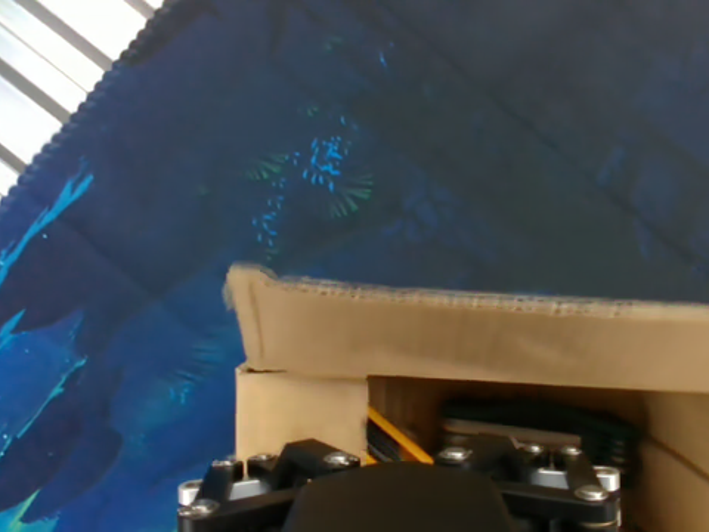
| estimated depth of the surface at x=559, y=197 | 0.400 metres |
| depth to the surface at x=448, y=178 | 0.403 metres |
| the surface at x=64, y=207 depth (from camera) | 0.413 metres |
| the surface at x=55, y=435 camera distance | 0.409 metres |
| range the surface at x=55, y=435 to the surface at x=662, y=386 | 0.340 metres |
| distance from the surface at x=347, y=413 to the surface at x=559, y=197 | 0.216 metres |
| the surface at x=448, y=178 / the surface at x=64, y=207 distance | 0.230 metres |
